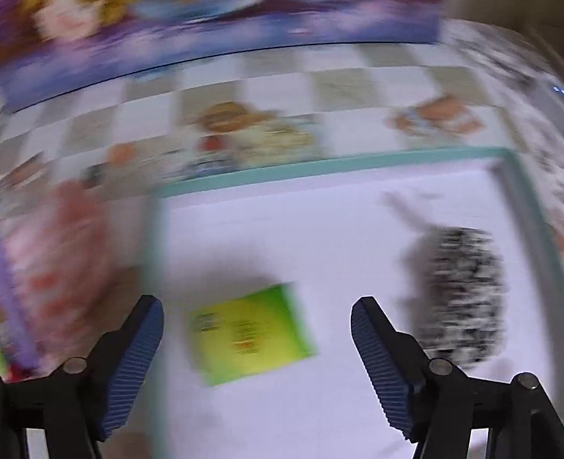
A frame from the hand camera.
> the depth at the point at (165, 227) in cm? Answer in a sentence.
It's roughly 22.4cm from the lens.
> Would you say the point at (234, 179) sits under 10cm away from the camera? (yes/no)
no
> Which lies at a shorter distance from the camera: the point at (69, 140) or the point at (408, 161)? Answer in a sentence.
I'd say the point at (408, 161).
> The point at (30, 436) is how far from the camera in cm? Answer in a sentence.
I'd say 16.4cm.
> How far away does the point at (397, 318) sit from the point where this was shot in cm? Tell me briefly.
Estimated at 20.2cm.
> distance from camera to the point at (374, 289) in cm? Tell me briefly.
Somewhere near 21.1cm.
